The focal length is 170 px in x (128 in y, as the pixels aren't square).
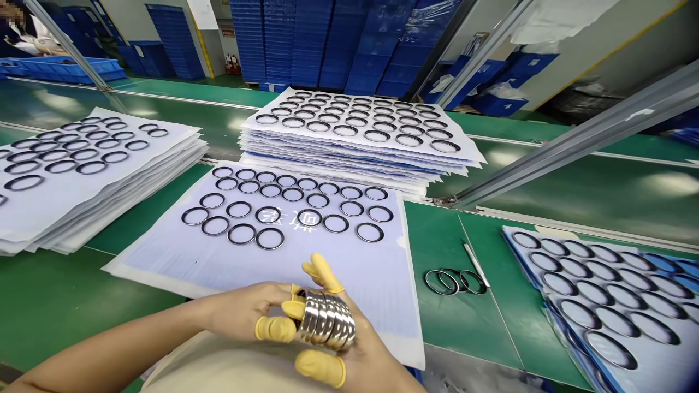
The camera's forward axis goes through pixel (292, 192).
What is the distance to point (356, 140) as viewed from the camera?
1.192ft

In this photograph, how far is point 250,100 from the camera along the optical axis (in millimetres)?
1141

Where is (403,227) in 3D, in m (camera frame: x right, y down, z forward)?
(0.238, 0.100, 0.371)

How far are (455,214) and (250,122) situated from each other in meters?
0.660

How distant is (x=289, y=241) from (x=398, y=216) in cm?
25.8

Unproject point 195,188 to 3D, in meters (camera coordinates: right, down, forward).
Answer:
(-0.244, -0.015, 0.436)

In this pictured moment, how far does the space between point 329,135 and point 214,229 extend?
0.356 metres

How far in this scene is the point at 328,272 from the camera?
202 millimetres

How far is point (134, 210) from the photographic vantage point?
0.493 meters

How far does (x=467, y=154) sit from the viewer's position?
1.134 feet

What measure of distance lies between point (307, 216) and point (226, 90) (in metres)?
1.524

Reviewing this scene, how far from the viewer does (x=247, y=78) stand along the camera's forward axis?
3.635 meters

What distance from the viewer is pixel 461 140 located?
374 millimetres

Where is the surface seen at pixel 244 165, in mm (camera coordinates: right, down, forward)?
(-135, -105, 493)

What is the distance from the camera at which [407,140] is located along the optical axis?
14.27 inches

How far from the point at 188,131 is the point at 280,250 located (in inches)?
21.97

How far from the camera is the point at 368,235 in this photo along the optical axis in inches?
13.92

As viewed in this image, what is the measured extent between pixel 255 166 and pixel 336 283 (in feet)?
1.329
